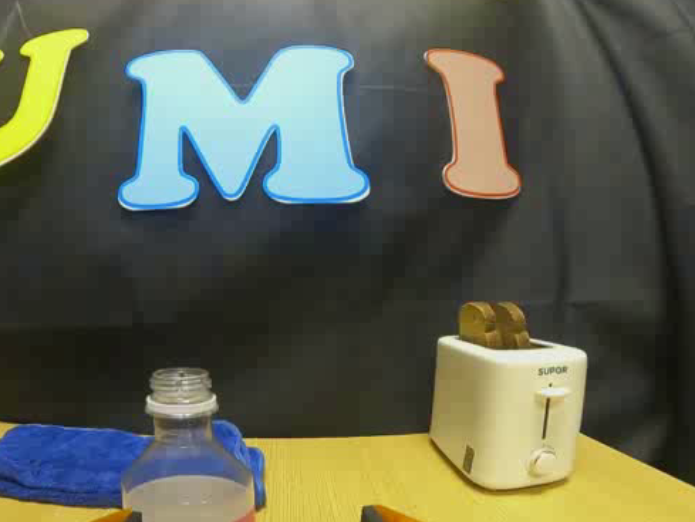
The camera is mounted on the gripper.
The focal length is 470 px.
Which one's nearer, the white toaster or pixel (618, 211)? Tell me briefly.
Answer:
The white toaster, it seems.
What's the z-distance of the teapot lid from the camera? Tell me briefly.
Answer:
No teapot lid in view, so I can't say.
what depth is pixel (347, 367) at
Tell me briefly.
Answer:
About 65 centimetres.
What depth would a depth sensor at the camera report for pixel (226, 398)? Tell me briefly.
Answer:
That's 62 centimetres.
